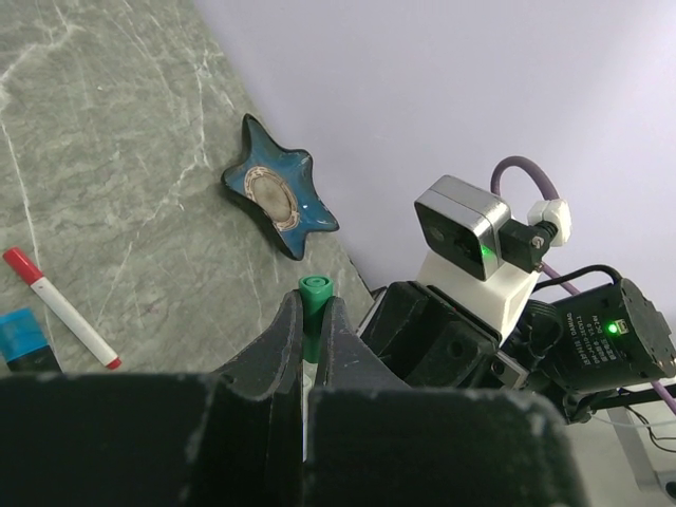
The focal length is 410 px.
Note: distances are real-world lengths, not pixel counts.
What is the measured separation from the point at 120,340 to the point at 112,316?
0.023 metres

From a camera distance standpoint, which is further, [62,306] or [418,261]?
[418,261]

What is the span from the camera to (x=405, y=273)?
2.477 feet

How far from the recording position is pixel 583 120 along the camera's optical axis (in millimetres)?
564

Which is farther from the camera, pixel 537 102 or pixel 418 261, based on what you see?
pixel 418 261

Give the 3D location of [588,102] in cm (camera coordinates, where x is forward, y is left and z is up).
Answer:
(55.3, -34.1, 20.7)

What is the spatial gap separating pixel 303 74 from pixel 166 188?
337 millimetres

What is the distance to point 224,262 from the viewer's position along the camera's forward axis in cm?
49.3

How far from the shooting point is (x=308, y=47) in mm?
657

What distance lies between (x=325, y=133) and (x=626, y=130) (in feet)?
1.442

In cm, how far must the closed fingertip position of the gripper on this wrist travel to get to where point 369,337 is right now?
7.5

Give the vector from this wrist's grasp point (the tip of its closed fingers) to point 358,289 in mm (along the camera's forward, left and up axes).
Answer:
(558, -43, -40)

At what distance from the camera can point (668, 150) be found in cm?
54.6

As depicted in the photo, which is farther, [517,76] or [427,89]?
[427,89]

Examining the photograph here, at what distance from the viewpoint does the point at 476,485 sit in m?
0.030

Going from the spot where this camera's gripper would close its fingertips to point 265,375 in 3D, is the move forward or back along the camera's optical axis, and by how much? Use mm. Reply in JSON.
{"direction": "back", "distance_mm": 70}

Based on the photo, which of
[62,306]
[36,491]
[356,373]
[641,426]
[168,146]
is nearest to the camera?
[36,491]

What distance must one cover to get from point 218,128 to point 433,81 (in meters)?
0.322

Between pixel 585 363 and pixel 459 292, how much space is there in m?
0.085

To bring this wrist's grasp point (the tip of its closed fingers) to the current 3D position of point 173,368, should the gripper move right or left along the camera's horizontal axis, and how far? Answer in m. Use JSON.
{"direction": "left", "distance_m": 0.149}

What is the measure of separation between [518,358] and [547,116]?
1.505 ft

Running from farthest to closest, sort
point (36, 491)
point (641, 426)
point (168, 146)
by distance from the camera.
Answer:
point (641, 426)
point (168, 146)
point (36, 491)

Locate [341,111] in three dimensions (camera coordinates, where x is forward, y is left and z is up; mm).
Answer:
(679, -8, 238)

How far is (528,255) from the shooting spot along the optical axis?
0.183 m

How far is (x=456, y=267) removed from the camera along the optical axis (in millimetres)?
216

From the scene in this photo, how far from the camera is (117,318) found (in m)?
0.368

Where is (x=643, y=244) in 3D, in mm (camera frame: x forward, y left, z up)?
(601, -451, 17)
